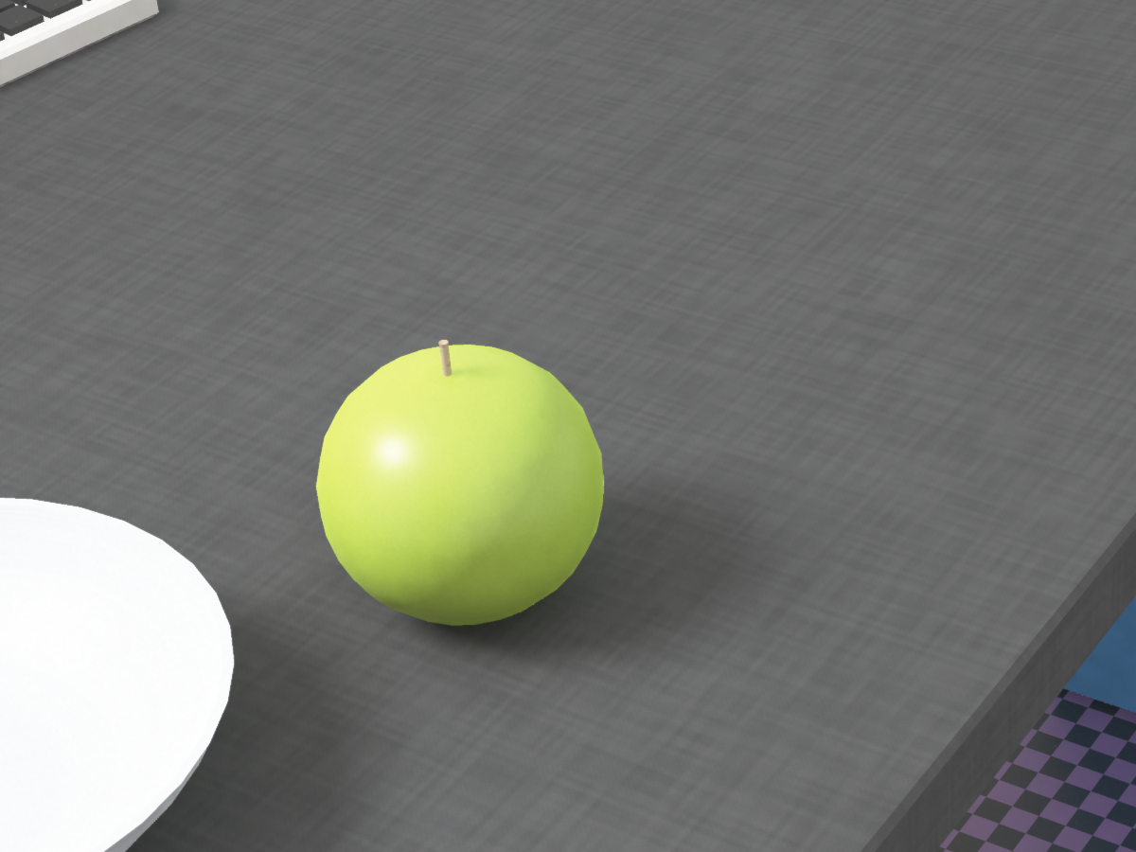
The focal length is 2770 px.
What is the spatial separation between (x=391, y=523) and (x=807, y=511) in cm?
13.7

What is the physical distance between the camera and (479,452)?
2.395ft

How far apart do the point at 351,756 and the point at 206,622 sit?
52 mm

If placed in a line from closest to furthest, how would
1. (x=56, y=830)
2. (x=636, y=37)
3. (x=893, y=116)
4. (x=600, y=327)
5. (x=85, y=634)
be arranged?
(x=56, y=830) < (x=85, y=634) < (x=600, y=327) < (x=893, y=116) < (x=636, y=37)

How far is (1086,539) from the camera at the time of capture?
785 millimetres

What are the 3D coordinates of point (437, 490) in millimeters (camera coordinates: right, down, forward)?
(-34, 17, 728)

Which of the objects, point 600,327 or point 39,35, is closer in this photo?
point 600,327

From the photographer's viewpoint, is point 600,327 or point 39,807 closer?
point 39,807

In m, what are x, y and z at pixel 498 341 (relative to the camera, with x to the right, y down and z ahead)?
(-0.022, -0.027, 0.896)

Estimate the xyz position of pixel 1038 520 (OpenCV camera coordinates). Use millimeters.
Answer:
(135, 27, 794)

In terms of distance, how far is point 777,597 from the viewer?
0.77 meters

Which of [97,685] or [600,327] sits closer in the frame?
[97,685]

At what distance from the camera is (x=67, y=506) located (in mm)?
772

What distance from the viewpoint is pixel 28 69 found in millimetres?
1082

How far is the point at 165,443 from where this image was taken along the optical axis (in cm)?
86.2

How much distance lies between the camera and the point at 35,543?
2.539ft

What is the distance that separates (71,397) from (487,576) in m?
0.21

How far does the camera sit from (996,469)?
816 millimetres

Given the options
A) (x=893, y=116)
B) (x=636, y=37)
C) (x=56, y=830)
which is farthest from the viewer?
(x=636, y=37)

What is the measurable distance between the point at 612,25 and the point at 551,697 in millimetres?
407

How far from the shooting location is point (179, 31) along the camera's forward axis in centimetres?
110.7

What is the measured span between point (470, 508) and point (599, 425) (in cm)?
12.9

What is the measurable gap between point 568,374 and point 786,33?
24.4 cm
